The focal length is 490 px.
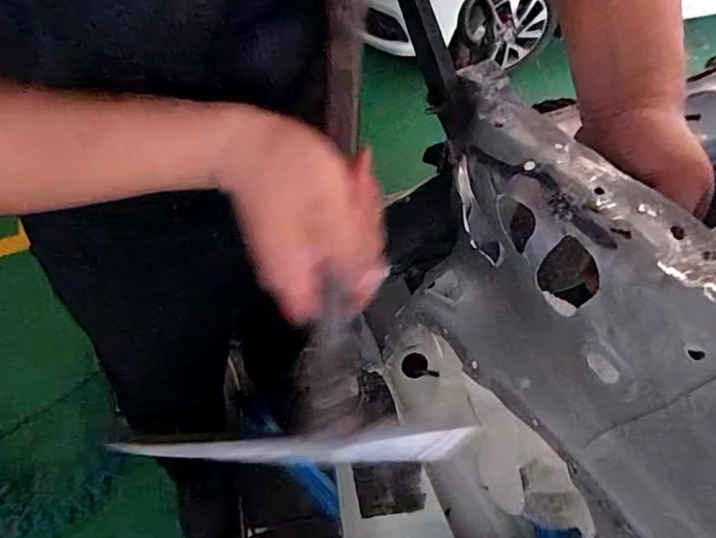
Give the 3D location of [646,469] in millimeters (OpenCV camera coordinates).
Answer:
(156, 108, 263)

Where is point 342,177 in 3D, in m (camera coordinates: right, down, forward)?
(-0.009, -0.050, 0.269)

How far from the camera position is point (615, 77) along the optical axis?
330 mm

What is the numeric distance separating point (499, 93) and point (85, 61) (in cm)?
26.4

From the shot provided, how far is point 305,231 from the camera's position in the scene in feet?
0.857

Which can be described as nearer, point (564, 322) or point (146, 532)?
point (564, 322)

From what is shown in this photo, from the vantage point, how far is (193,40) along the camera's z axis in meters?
0.292

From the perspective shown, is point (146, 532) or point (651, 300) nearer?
point (651, 300)

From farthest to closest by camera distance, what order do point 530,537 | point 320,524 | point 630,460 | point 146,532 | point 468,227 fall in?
point 146,532 > point 320,524 > point 530,537 > point 468,227 > point 630,460

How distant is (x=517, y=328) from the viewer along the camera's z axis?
35.8 centimetres

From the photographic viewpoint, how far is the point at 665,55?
30.9 centimetres

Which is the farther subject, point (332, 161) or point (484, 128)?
point (484, 128)

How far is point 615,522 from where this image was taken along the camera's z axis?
0.277m

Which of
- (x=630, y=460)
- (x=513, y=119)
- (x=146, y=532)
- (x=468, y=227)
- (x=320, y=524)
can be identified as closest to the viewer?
(x=630, y=460)

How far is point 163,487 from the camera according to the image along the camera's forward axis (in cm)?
167.0

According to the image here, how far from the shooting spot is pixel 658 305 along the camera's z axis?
24.1 centimetres

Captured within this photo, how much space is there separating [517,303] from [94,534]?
1695 mm

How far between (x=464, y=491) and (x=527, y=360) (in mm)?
346

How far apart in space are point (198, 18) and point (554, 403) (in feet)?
1.075

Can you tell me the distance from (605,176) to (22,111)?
1.100 ft

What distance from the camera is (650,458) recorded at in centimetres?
26.0

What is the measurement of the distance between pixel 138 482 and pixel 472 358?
1.634 metres

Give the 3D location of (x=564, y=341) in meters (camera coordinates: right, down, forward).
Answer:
(0.128, 0.045, 0.301)
